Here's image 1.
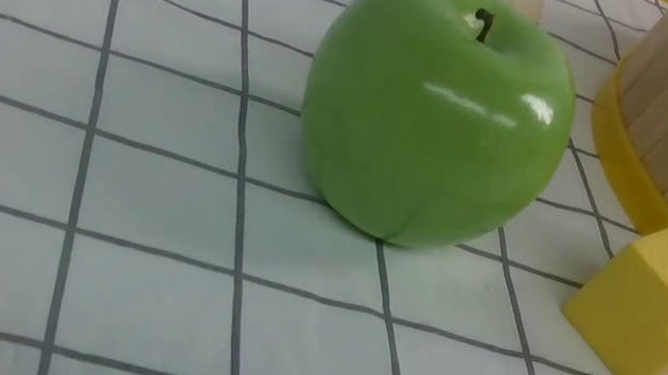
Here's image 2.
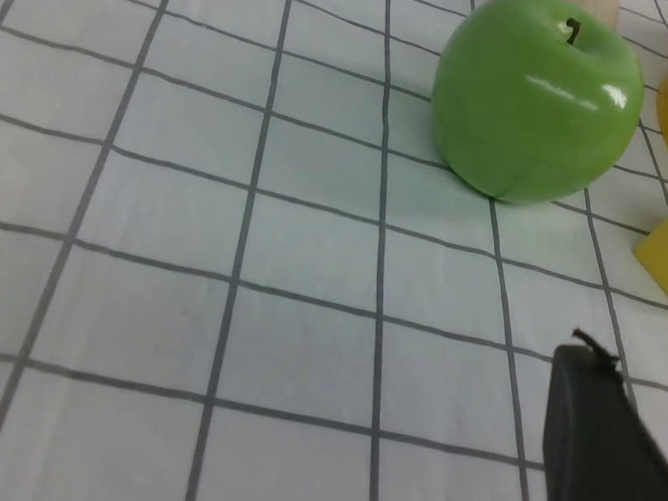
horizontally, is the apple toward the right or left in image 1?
right
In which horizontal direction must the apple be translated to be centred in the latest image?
left
